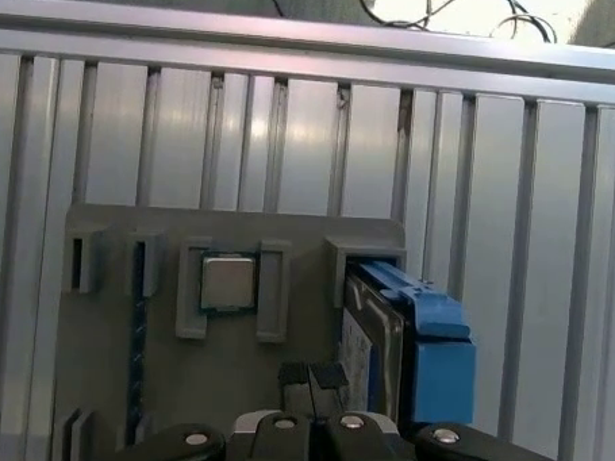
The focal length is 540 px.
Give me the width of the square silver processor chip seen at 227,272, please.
About 0.031 m across.

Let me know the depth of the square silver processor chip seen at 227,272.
Estimated at 0.316 m.

